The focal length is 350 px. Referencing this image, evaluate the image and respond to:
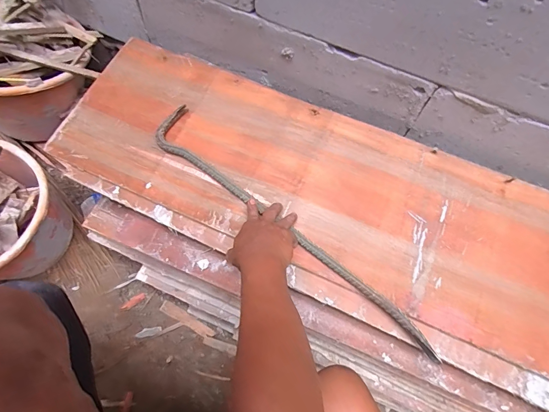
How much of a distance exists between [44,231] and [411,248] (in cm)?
72.6

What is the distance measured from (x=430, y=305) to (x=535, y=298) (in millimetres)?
169

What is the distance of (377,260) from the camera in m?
0.569

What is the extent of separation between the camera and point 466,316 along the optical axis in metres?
0.542

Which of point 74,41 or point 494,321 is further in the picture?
point 74,41

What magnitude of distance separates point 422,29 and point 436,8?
35 millimetres

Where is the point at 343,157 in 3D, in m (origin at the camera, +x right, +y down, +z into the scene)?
(0.125, -0.089, 0.629)

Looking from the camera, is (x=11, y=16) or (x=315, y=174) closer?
(x=315, y=174)

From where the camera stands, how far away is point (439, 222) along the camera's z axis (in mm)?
591

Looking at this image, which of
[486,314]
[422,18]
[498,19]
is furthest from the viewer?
[486,314]

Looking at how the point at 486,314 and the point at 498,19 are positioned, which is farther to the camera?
the point at 486,314

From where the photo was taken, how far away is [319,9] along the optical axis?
0.546 meters

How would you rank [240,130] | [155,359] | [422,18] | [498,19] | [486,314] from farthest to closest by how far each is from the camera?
[155,359] → [240,130] → [486,314] → [422,18] → [498,19]

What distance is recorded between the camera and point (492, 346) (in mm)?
530

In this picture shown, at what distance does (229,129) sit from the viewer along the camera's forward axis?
0.661m

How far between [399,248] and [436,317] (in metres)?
0.119

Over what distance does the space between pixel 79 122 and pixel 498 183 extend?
0.804m

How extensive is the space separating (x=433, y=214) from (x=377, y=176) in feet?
0.373

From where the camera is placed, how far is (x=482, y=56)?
0.495 m

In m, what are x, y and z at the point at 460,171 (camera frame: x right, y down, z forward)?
(0.337, -0.062, 0.624)

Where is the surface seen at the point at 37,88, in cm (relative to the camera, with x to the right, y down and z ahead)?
(-52.2, -26.0, 76.0)

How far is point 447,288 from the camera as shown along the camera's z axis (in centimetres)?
55.6

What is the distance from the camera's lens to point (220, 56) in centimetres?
74.9
